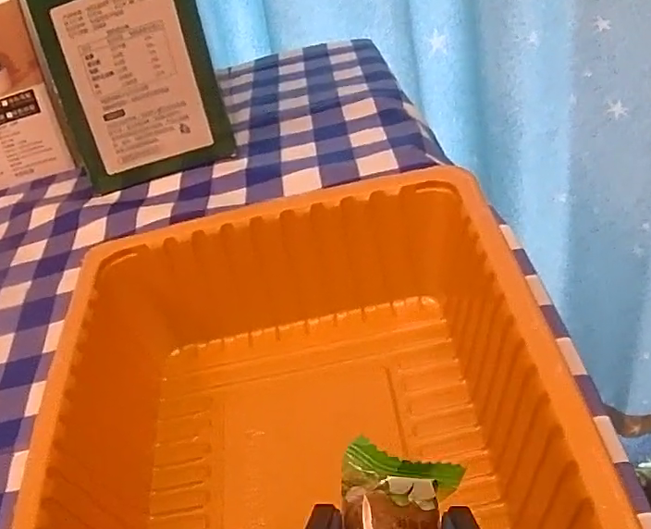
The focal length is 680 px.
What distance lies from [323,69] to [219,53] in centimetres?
18.5

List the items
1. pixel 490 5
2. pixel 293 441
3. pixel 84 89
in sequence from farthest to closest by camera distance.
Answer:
pixel 490 5
pixel 84 89
pixel 293 441

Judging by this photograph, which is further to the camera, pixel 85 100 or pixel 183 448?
pixel 85 100

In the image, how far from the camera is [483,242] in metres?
0.310

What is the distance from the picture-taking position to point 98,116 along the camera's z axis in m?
0.534

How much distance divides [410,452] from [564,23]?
642 mm

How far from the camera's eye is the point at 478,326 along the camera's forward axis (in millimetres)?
312

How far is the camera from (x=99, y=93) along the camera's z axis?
0.524 meters

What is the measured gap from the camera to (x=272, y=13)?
2.586 feet

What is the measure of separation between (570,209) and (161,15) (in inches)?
24.84

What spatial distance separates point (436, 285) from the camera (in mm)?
375

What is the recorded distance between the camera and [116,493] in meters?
0.286

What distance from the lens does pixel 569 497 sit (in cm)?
20.8

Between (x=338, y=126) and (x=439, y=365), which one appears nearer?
(x=439, y=365)

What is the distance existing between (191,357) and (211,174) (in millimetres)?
213

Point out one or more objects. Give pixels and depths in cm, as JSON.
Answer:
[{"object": "orange plastic tray", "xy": [485, 264], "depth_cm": 30.1}, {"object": "green wrapped candy", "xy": [397, 511], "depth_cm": 13.4}]

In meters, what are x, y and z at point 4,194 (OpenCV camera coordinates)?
(-0.318, -0.076, 0.633)

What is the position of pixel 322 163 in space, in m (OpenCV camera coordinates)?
(-0.003, -0.077, 0.523)
